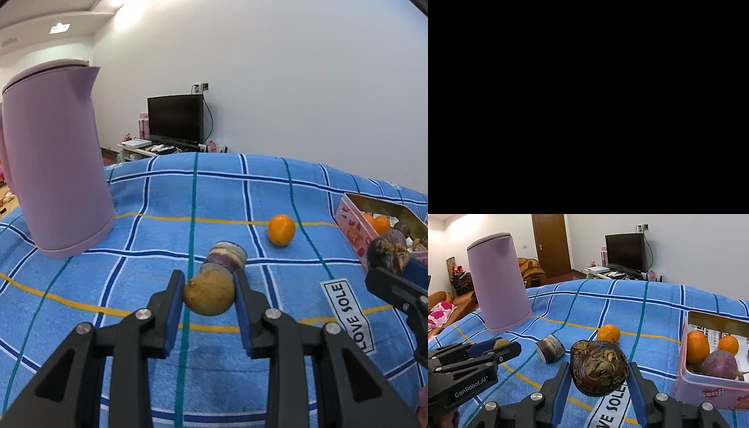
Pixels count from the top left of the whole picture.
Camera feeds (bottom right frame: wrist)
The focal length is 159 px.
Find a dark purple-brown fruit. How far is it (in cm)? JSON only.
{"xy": [598, 370], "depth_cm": 10.3}
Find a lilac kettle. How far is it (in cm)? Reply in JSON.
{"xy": [500, 287], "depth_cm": 30.0}
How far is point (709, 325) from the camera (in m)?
0.237
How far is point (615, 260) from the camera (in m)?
2.025
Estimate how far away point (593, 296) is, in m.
0.354
